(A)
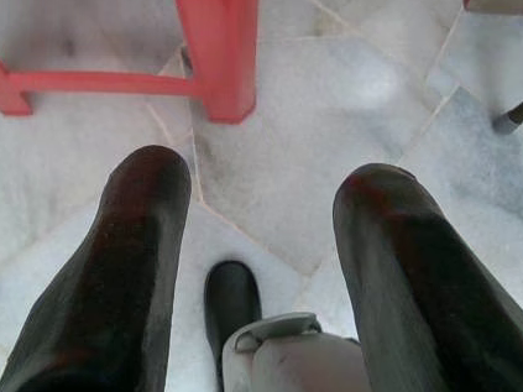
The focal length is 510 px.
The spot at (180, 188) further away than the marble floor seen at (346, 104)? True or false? False
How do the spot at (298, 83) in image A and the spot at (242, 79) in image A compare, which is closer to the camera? The spot at (242, 79) in image A
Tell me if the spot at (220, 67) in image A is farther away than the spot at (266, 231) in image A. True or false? False
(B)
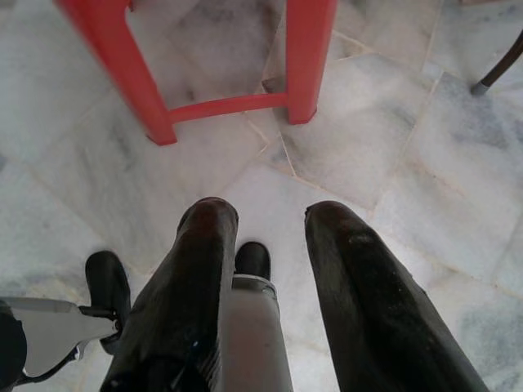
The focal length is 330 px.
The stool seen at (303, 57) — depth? 0.435 m
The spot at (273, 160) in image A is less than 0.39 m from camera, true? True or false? False
